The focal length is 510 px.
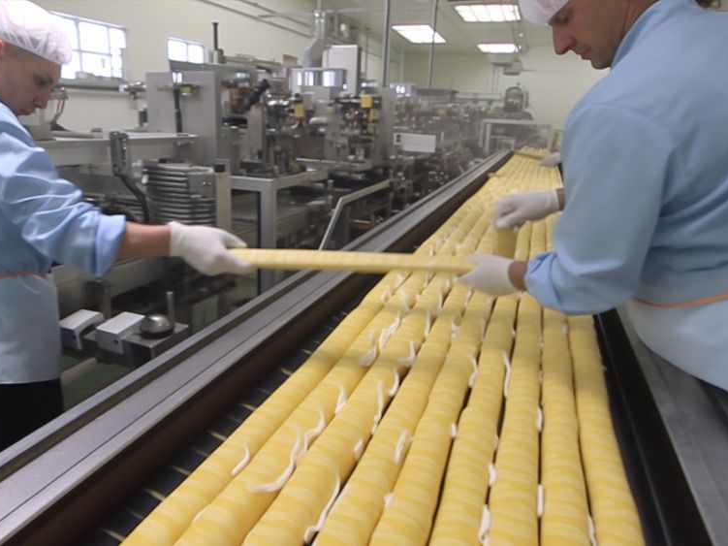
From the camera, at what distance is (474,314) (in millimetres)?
1309

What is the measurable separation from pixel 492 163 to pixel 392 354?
405cm

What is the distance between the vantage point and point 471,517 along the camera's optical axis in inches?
27.1

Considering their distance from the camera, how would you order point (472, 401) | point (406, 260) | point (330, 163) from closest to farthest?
point (472, 401)
point (406, 260)
point (330, 163)

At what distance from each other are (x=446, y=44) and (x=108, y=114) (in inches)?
390

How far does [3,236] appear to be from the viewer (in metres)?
1.09

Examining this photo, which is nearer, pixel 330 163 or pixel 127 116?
pixel 330 163

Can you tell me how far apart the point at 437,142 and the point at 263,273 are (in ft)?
10.5

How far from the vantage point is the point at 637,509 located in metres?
0.79

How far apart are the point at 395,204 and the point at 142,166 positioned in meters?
2.44

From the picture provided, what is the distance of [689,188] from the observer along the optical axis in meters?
0.82

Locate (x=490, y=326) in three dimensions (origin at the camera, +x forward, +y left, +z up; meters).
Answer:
(1.24, -0.30, -0.13)

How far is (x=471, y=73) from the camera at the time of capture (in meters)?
14.4

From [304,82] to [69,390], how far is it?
2.66 m

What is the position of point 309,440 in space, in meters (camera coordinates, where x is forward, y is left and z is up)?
(0.81, 0.09, -0.27)

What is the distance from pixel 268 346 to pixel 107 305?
97 centimetres

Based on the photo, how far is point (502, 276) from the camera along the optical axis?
1.11 m

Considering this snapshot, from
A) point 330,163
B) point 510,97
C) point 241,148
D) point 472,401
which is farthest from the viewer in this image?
point 510,97

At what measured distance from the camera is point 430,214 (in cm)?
234

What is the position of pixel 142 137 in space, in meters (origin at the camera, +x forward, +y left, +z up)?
(2.11, 0.93, 0.57)

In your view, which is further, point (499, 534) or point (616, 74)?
point (616, 74)

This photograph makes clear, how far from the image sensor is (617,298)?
89 centimetres

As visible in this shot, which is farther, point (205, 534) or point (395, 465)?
point (395, 465)
